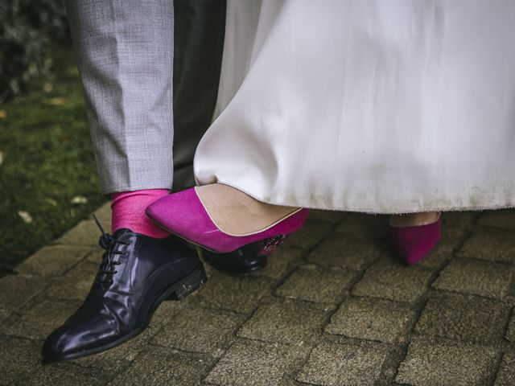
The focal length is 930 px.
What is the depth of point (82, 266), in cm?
178.0
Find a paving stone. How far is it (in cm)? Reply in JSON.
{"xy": [463, 318], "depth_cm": 147.2}
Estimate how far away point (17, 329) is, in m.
1.572
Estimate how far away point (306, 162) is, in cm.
145.3
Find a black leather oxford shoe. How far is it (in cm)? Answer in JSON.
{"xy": [125, 293], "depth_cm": 136.9}
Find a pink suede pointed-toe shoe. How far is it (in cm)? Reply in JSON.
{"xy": [208, 232], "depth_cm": 144.0}
